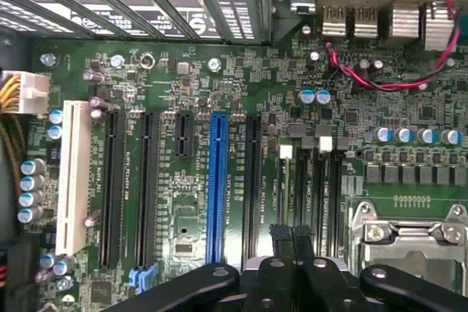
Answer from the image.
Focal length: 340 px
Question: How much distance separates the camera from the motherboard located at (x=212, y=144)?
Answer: Approximately 19.4 cm

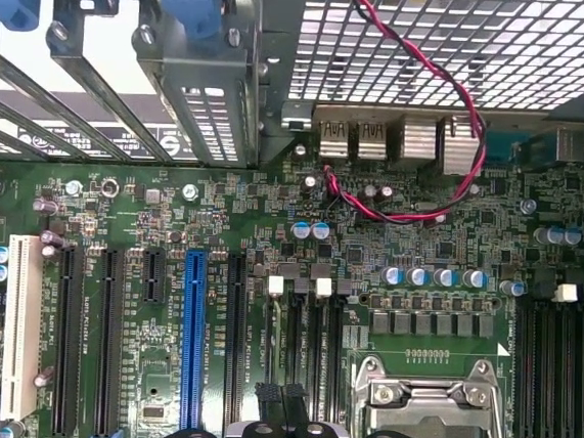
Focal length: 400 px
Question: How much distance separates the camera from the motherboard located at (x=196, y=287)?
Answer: Approximately 19.3 cm

